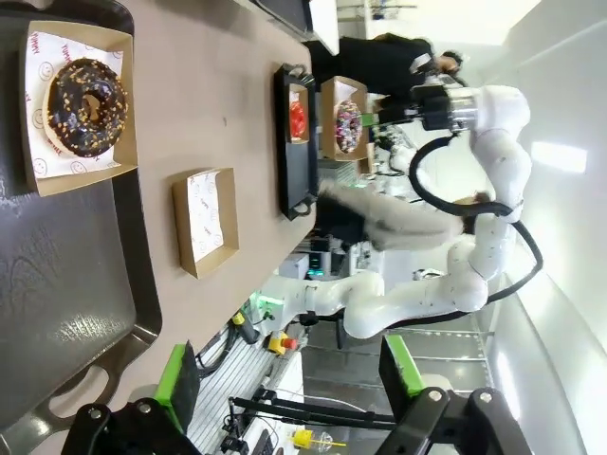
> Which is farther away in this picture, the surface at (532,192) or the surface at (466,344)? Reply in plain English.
Depth comparison of the surface at (532,192) and the surface at (466,344): the farther is the surface at (466,344).
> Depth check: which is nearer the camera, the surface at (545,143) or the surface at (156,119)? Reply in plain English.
Of the surface at (156,119) and the surface at (545,143), the one nearer the lens is the surface at (156,119).
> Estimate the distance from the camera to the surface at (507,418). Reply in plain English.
From the look of it, the surface at (507,418) is 7.6 cm from the camera.
